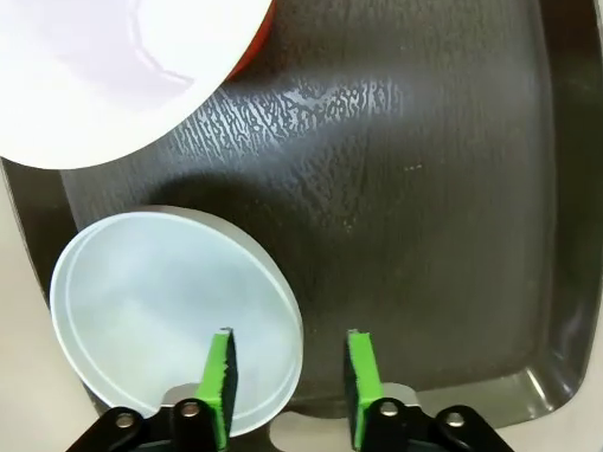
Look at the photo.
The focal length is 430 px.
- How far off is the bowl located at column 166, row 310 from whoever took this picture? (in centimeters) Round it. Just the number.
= 20
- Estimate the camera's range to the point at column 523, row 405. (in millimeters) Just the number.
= 212
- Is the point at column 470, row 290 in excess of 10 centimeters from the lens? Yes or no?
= Yes.
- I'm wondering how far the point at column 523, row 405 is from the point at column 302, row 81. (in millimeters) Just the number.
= 213
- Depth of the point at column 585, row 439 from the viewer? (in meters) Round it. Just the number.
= 0.25
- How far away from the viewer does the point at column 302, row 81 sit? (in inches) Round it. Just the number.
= 7
